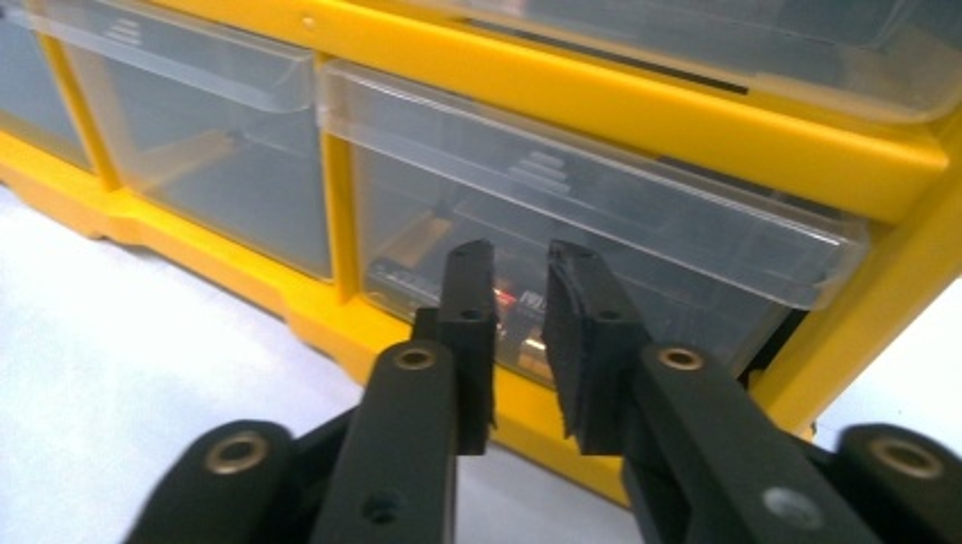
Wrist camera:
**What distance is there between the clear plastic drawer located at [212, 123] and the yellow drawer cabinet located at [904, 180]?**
That's roughly 16.8 cm.

